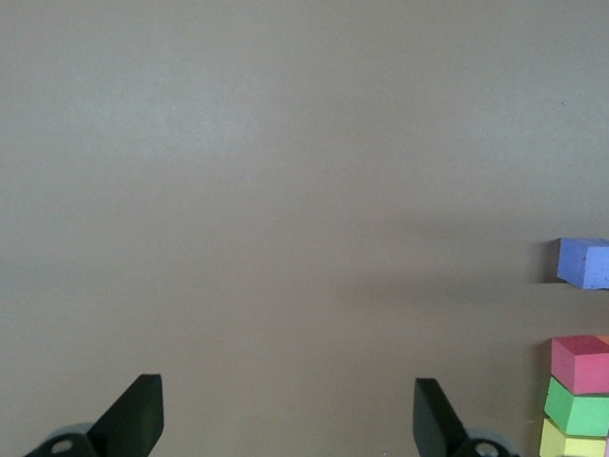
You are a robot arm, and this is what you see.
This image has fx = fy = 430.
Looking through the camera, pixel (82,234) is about twenty-four inches away.
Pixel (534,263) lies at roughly twenty-four inches from the camera.
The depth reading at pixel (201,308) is twenty-five inches.
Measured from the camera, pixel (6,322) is twenty-five inches away.
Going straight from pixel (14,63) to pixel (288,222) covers seventeen inches.
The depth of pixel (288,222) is twenty-four inches.
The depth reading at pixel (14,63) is twenty-three inches.
